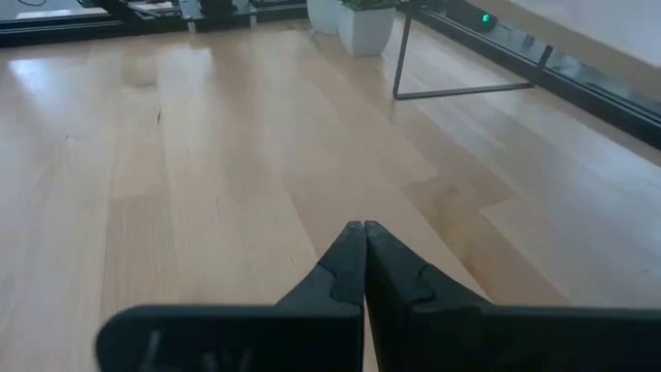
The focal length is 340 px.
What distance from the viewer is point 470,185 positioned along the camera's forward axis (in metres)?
0.302

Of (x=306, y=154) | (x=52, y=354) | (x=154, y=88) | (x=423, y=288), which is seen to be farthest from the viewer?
(x=154, y=88)

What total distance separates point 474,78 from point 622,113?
172 mm

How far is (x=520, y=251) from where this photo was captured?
24.8cm

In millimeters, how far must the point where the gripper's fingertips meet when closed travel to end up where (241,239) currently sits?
163

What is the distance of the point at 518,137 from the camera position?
0.361 m

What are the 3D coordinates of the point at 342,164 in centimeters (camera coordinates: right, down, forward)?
(1.2, -1.8, 31.9)

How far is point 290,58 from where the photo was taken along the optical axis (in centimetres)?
50.4

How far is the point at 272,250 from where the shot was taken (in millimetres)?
243

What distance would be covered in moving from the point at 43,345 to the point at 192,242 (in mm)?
98

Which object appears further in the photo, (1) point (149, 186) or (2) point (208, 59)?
(2) point (208, 59)

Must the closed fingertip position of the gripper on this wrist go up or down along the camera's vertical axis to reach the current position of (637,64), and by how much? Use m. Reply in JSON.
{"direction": "up", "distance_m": 0.074}

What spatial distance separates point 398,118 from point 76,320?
0.335m

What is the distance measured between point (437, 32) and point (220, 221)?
53.6 cm

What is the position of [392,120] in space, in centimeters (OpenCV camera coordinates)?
(7.2, -7.2, 38.0)

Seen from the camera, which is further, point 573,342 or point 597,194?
point 597,194

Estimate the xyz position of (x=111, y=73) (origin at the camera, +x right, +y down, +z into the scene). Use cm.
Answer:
(-29.7, -14.8, 44.9)

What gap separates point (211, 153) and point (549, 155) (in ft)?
1.119

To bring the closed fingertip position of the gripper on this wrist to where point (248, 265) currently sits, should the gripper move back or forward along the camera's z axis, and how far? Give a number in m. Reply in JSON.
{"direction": "forward", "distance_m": 0.124}

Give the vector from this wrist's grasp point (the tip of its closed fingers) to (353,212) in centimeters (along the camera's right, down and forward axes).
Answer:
(0.9, 0.5, 16.4)

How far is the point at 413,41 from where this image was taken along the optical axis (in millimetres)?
566

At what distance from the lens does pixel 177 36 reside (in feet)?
1.832

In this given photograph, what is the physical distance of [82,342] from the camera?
191 millimetres

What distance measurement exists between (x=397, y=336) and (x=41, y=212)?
1.031 feet

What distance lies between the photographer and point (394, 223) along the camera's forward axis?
0.266m

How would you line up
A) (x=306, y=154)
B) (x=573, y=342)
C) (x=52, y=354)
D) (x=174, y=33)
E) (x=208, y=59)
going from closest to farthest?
1. (x=573, y=342)
2. (x=52, y=354)
3. (x=306, y=154)
4. (x=208, y=59)
5. (x=174, y=33)

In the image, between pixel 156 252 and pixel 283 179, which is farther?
pixel 283 179
